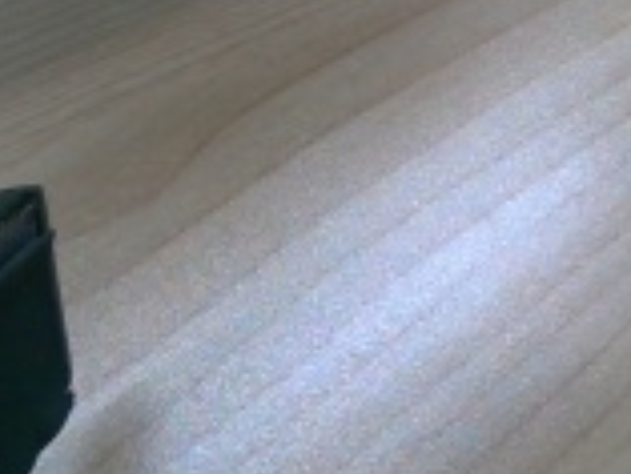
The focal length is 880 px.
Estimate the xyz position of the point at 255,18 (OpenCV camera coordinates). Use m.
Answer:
(-0.010, -0.037, 0.152)

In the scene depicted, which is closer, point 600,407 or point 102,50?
point 600,407

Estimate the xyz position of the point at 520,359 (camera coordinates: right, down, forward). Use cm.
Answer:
(2.9, 1.7, 12.2)

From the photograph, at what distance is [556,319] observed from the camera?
12.5 cm

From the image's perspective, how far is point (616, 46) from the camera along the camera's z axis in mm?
150

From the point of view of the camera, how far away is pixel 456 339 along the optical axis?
124 mm

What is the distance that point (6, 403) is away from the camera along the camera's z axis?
0.083 metres

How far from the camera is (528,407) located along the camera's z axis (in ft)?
0.390

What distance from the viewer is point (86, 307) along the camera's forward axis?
126 mm

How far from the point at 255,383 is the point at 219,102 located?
0.048 meters

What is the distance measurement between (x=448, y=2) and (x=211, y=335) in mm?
74

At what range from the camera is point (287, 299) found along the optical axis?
127 mm

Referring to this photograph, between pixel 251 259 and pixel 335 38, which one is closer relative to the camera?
pixel 251 259

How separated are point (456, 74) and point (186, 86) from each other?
0.044 meters

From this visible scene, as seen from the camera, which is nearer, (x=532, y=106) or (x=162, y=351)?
(x=162, y=351)

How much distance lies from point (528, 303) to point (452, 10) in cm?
5.8

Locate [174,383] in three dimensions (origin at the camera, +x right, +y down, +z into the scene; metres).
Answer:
(-0.018, 0.020, 0.121)

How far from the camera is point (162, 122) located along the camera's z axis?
0.463ft

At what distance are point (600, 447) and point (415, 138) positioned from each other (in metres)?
0.056

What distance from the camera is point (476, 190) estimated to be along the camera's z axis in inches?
5.34
